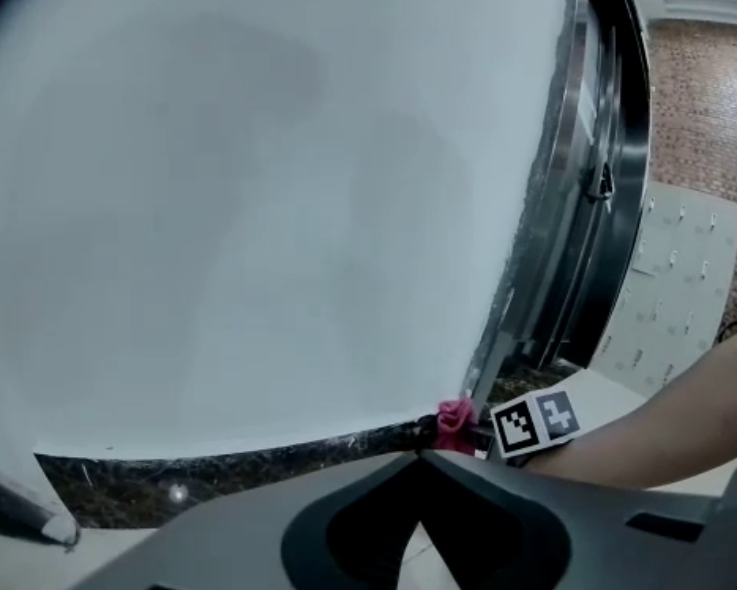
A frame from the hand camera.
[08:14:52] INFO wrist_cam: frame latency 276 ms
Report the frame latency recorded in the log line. The recorded frame latency is 276 ms.
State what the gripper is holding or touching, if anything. Apparently a pink cloth at its tip
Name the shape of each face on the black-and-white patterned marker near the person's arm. Square
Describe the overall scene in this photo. A wide-angle view shows a large, plain white wall with a dark, marbled strip along its base and a dark metallic door or frame to the right. A bare arm reaches in from the right near a bunched pink cloth and a black-and-white patterned marker. Dark gripper parts fill the bottom, and a pale patterned mat lies on a brownish floor at the far right.
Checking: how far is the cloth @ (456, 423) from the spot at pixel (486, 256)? They're about 275 mm apart.
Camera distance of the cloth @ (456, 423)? Estimated at 334 mm.
